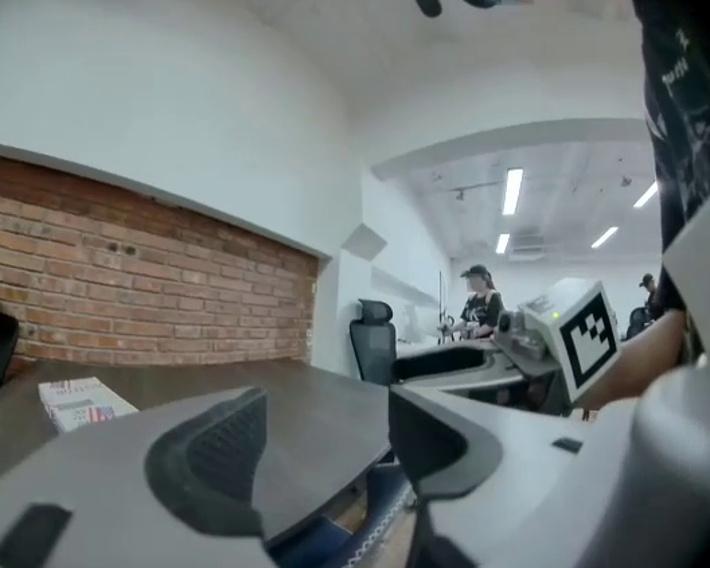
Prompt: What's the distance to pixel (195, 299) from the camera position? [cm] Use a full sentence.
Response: The depth of pixel (195, 299) is 69.5 cm.

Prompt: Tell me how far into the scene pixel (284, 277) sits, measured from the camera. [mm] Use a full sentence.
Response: The range from the camera to pixel (284, 277) is 1119 mm.

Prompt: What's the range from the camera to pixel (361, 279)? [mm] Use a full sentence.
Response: Seen from the camera, pixel (361, 279) lies at a depth of 1466 mm.

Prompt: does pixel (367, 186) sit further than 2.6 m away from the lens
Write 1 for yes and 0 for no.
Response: 0

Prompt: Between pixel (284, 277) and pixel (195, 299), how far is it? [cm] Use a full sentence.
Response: The real-world distance between pixel (195, 299) and pixel (284, 277) is approximately 50.9 cm.

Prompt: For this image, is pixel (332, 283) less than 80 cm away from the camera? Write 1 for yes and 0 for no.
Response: 0

